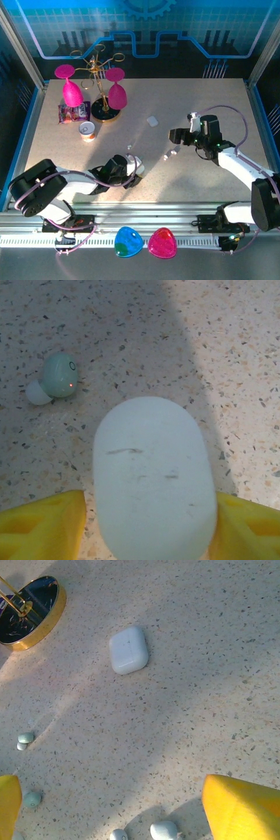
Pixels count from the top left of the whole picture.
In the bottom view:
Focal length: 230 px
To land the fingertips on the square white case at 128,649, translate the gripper 2 centimeters right, 1 centimeter up and 19 centimeters forward.
